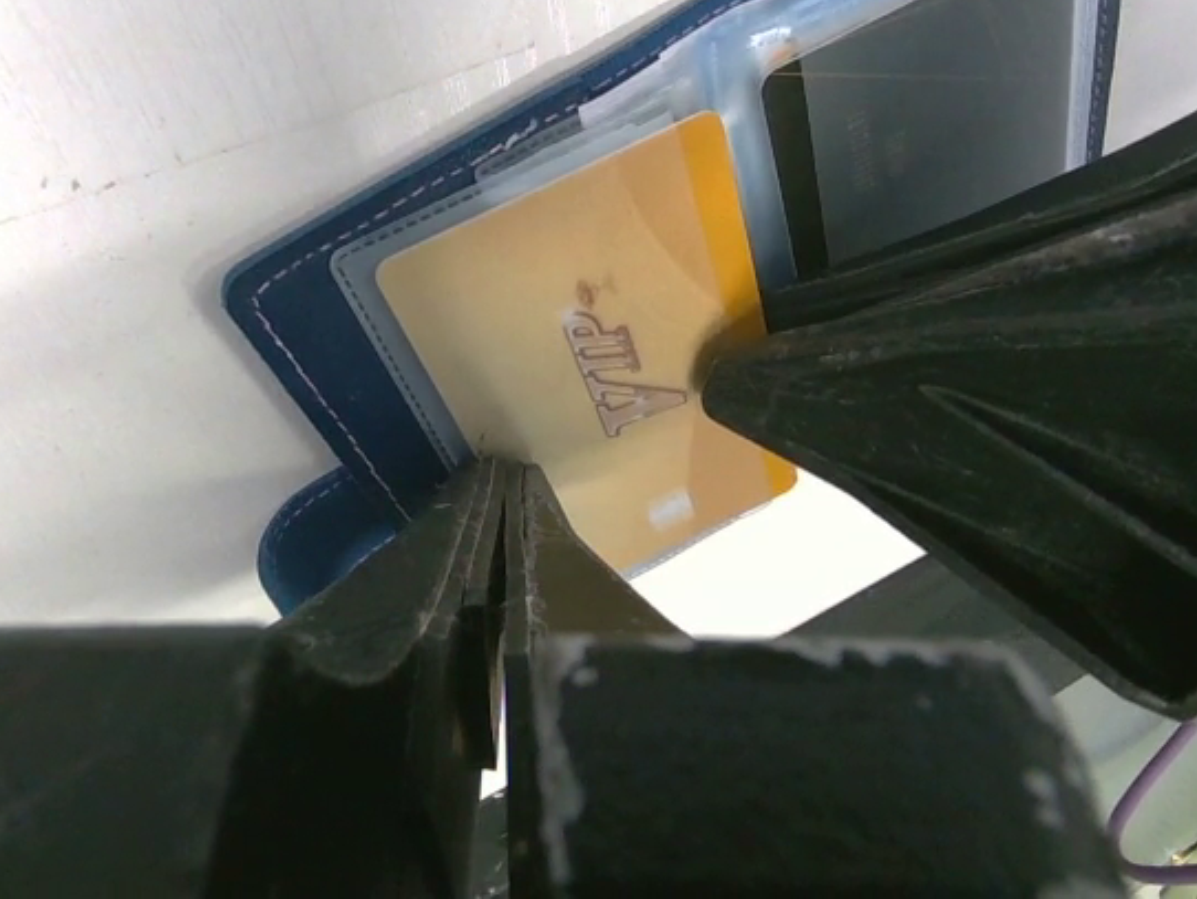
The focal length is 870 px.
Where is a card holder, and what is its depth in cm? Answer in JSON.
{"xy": [292, 292], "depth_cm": 12.3}
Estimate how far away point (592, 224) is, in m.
0.130
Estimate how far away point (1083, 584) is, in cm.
12.4
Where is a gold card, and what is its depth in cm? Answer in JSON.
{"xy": [557, 314], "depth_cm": 13.7}
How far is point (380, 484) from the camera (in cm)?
14.5
